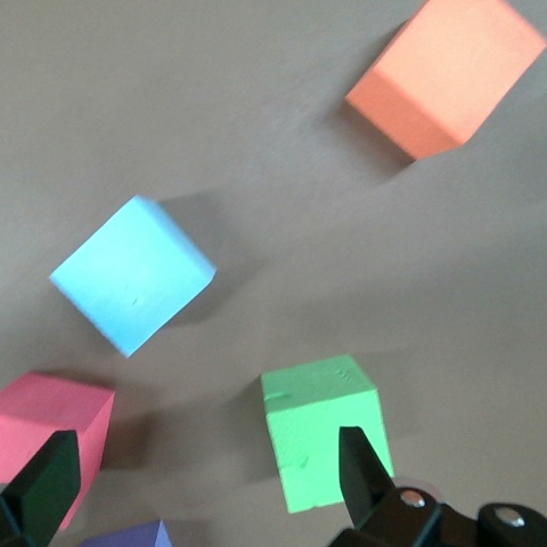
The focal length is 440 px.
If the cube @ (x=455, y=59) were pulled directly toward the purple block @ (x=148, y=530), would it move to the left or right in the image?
left
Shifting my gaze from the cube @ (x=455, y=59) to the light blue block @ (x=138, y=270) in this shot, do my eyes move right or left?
left
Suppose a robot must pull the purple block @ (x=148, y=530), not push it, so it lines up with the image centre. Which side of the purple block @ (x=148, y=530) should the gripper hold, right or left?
right
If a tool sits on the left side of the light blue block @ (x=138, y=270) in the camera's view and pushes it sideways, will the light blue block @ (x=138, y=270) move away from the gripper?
no
